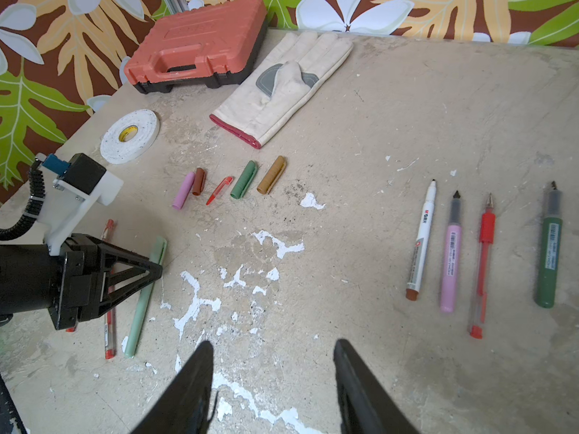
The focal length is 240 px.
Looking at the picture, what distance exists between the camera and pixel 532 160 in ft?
0.931

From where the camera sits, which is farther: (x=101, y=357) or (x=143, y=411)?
(x=101, y=357)

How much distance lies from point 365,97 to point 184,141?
30.1 centimetres

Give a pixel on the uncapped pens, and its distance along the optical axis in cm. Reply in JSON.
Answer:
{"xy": [482, 263], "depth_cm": 24.1}

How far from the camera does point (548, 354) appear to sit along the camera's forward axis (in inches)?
8.25

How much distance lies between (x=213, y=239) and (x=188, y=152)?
0.560 feet

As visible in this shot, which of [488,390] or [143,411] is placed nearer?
[488,390]

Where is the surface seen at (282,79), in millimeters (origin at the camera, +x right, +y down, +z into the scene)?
(-13, -213, 404)

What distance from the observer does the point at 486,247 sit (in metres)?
0.246

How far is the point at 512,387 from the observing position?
204 mm

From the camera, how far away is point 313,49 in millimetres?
432

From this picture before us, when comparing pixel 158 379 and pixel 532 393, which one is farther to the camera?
pixel 158 379

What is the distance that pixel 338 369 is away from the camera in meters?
0.092

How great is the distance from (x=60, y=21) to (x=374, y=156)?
2.152ft

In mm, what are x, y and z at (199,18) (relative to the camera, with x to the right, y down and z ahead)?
(-185, -379, 485)

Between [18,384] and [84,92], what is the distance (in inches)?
21.49

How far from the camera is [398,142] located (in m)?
0.327

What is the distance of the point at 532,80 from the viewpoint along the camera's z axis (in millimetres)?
333
